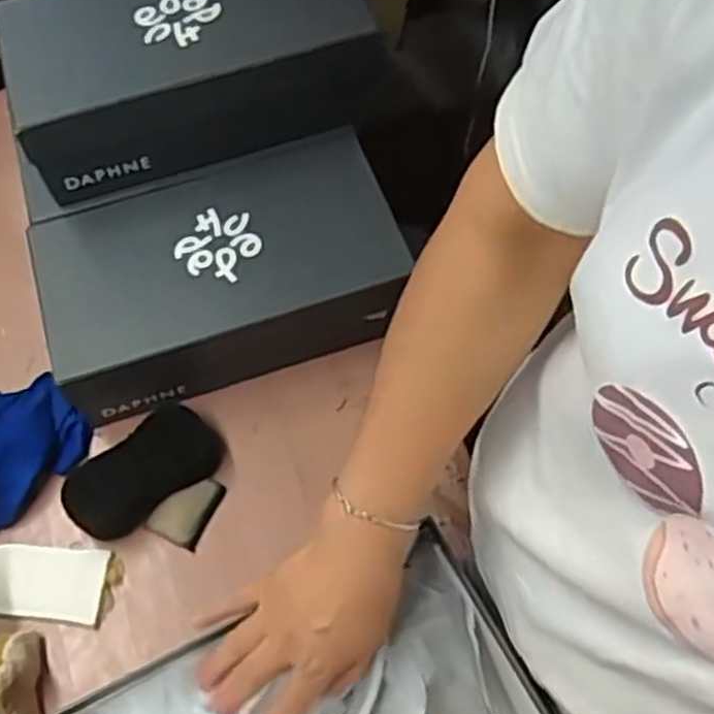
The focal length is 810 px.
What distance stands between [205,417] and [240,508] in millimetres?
85

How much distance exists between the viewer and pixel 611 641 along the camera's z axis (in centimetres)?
37.8

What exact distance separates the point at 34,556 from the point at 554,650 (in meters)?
0.406

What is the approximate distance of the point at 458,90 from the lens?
41.04 inches

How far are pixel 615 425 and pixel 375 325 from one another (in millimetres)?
398

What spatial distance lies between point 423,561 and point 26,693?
292 millimetres

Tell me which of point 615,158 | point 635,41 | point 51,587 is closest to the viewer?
point 635,41

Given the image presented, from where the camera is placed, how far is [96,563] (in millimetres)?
625

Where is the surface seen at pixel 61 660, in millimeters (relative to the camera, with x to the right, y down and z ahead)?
(-223, 229, 597)

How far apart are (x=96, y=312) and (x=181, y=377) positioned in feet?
0.288

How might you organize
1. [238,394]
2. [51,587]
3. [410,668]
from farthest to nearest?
1. [238,394]
2. [51,587]
3. [410,668]

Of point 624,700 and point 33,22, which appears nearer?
point 624,700

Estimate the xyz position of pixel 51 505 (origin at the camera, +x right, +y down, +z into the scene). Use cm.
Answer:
(-25.4, 12.3, 65.7)

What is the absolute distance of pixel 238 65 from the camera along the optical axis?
629mm

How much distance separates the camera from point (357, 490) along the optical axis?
1.519 feet

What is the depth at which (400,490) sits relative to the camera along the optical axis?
1.503 feet

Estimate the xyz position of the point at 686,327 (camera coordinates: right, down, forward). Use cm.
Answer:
(10.5, -0.9, 26.3)

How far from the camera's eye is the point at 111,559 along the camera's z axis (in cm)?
63.0

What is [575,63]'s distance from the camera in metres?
0.327

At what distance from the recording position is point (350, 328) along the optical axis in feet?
2.271

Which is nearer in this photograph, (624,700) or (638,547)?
(638,547)

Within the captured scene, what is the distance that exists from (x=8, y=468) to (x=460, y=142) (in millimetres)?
729

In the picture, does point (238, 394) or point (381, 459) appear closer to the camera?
point (381, 459)
